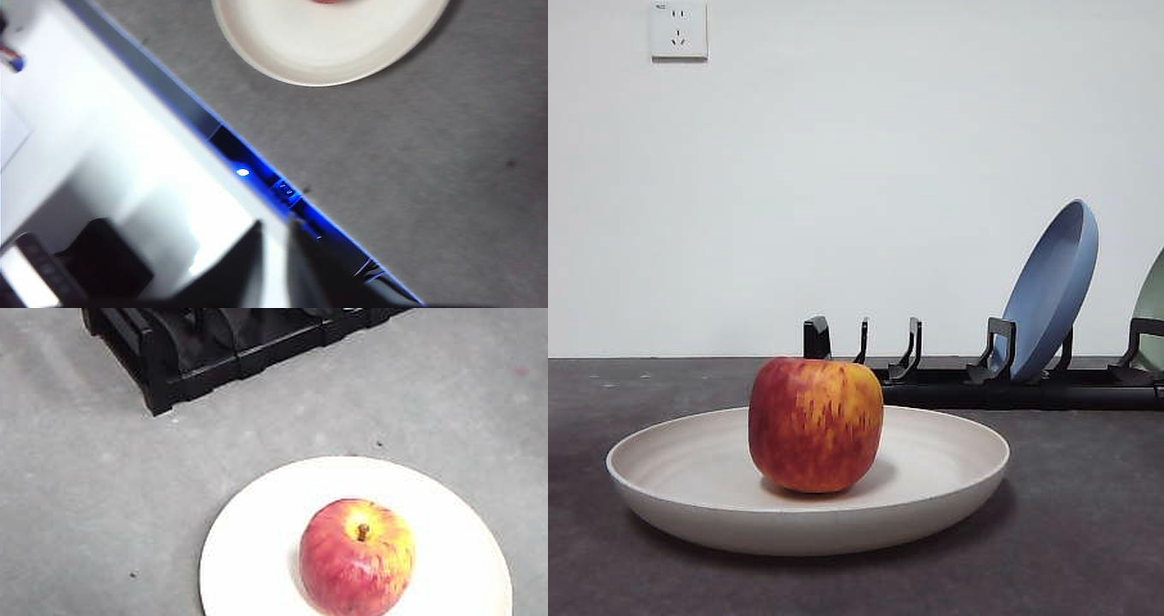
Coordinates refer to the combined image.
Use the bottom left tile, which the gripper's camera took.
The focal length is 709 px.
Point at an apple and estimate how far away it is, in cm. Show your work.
Location: (359, 561)
Endpoints: (298, 560), (414, 560)
Apparent size = 414 - 298 = 116 px
Real size ≈ 7.4 cm
Depth = focal length × real size / apparent size = 709 × 7.4 / 116 = 45.2 cm
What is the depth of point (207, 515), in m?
0.51
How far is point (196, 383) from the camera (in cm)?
55.8
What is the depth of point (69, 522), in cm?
49.1
